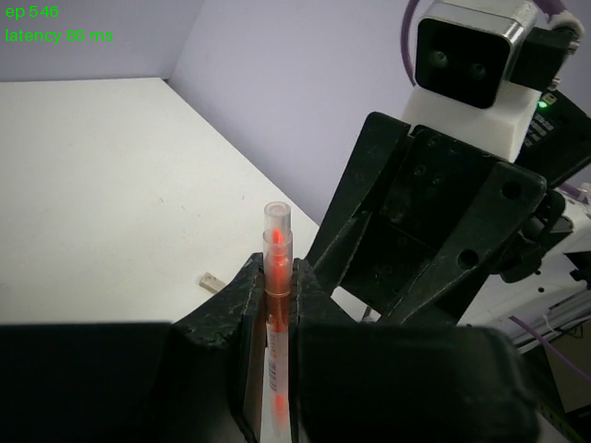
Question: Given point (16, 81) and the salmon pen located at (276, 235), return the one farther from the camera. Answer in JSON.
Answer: {"answer": "point (16, 81)"}

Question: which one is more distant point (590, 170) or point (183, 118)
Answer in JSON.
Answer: {"answer": "point (183, 118)"}

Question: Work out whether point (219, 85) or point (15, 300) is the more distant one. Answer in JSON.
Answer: {"answer": "point (219, 85)"}

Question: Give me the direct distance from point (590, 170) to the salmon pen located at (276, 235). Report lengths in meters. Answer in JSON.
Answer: {"answer_m": 0.735}

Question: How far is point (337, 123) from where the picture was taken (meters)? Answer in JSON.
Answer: {"answer_m": 0.772}

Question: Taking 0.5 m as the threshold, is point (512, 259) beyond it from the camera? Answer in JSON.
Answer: {"answer": false}

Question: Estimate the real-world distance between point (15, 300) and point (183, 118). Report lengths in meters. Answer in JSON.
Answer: {"answer_m": 0.527}

